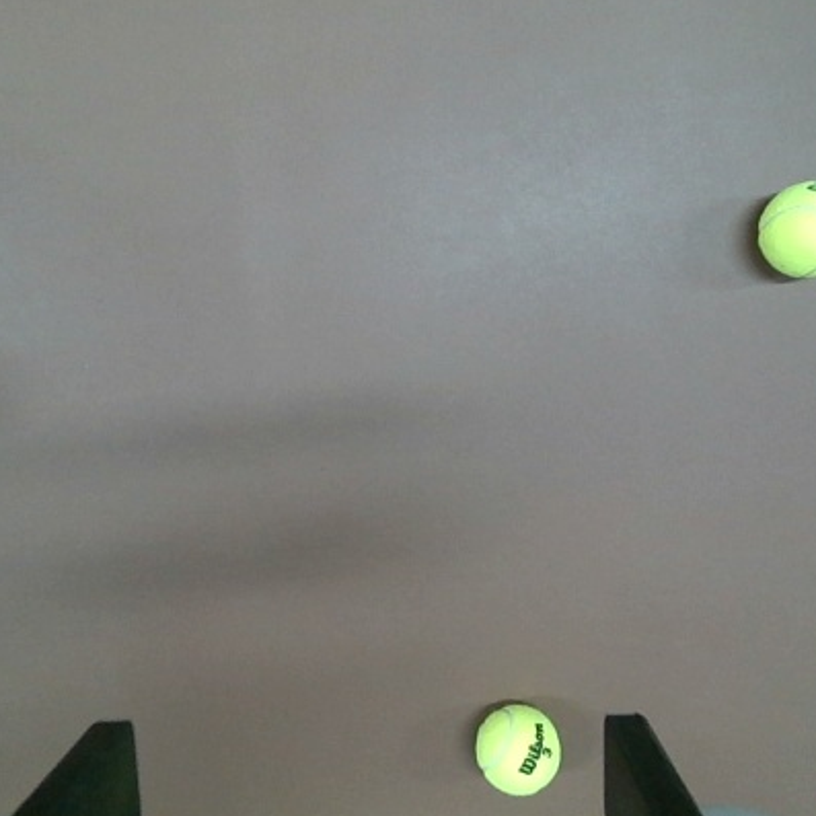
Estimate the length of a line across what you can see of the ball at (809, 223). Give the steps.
Real size ≈ 6.5 cm
Endpoints: (809, 181), (809, 276)
Size in pixels = 276 - 181 = 95 px
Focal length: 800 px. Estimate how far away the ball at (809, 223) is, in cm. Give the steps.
Depth = focal length · real size / size in pixels = 800 · 6.5 / 95 = 54.7 cm
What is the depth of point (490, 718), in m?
0.65
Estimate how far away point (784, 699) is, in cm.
66.7
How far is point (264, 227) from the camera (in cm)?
59.8
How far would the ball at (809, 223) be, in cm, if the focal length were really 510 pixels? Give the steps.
Depth = focal length · real size / size in pixels = 510 · 6.5 / 95 = 34.9 cm
